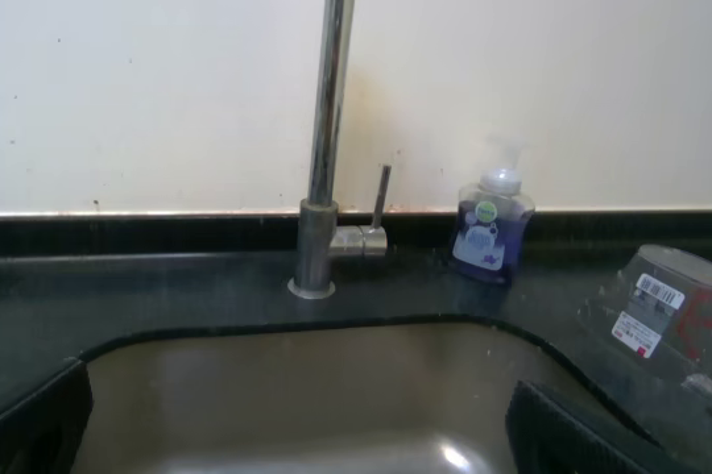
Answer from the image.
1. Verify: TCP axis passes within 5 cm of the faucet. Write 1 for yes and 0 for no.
0
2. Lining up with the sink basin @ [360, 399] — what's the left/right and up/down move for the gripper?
right by 5.6 cm, down by 26.5 cm
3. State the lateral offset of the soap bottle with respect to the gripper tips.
right by 20.8 cm
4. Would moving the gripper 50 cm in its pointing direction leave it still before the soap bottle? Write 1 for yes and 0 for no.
0
